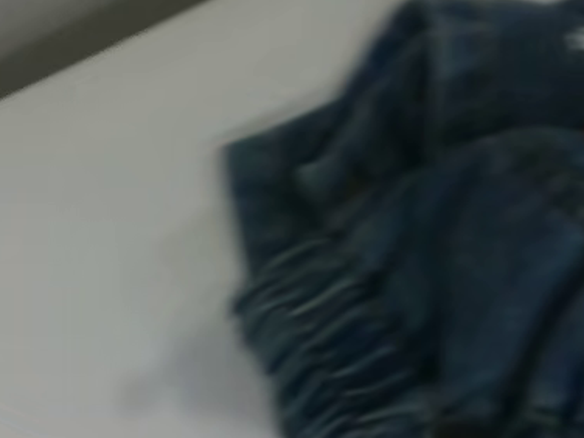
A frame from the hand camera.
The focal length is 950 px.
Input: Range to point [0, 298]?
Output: The depth of point [0, 298] is 32.2 centimeters.
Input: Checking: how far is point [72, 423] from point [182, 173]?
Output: The distance separating point [72, 423] and point [182, 173] is roughly 9.1 centimeters.
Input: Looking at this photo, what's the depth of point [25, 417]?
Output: In this image, the depth of point [25, 417] is roughly 31.3 centimeters.
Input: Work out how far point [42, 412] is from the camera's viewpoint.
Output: From the viewpoint of this photo, point [42, 412] is 31.3 centimeters away.
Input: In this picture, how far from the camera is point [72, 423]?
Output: The distance between the lens and point [72, 423] is 31.0 centimeters.
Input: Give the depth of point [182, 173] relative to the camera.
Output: Point [182, 173] has a depth from the camera of 31.9 centimeters.
